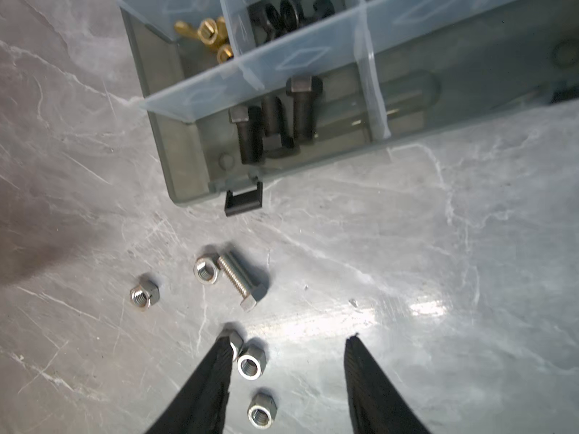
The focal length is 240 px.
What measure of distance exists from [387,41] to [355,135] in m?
0.06

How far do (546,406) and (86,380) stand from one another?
0.45 metres

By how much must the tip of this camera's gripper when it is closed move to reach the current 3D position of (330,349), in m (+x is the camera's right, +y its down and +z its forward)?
(0.036, 0.060, 0.121)

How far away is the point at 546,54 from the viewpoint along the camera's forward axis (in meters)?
0.15

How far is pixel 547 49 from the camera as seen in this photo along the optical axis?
153 mm

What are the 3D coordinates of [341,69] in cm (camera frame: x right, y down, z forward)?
(3.9, -10.4, 18.2)

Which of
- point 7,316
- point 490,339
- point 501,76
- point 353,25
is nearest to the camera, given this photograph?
point 353,25

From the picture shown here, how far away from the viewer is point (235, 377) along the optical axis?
0.24 metres

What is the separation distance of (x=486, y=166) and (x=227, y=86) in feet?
0.62

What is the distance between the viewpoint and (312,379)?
0.740 feet

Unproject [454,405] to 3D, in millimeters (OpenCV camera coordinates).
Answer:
(133, 142, 199)

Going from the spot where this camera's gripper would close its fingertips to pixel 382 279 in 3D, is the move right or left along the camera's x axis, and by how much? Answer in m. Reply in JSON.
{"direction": "right", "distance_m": 0.075}

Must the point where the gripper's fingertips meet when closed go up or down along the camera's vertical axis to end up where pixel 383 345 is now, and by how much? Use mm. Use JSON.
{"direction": "down", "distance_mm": 52}

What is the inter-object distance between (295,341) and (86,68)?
1.039 feet

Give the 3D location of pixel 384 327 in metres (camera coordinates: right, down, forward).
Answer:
(0.078, 0.085, 0.203)

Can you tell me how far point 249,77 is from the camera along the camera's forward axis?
163mm

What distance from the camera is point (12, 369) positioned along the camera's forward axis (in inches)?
12.72

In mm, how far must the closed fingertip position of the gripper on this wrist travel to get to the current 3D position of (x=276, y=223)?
125

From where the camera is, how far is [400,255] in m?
0.19

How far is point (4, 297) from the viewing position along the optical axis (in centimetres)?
30.8

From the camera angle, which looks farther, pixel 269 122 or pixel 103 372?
pixel 103 372

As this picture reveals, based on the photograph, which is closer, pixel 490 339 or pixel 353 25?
pixel 353 25

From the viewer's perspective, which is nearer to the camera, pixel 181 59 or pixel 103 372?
pixel 181 59

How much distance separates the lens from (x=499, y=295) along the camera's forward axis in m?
0.18

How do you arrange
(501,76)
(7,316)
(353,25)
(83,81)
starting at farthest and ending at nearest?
(7,316)
(83,81)
(501,76)
(353,25)

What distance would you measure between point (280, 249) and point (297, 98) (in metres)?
0.12

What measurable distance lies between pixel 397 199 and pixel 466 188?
0.05m
